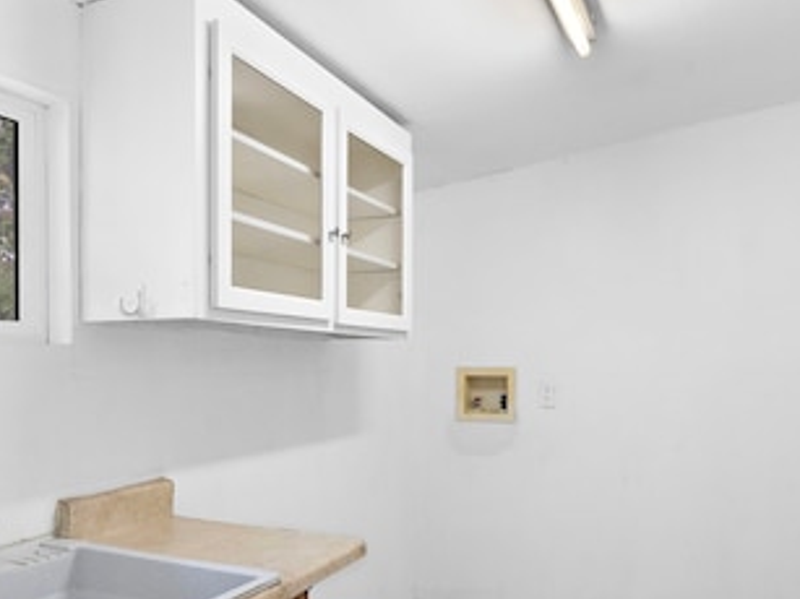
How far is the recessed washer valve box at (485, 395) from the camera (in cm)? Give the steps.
Edges: (455, 395), (516, 395)
Physical span ≈ 28.7 cm
Span in pixels = 516 - 455 = 61 px
Focal length ≈ 690 px
Distance = focal length · physical span / span in pixels = 690 · 28.7 / 61 = 324.6 cm
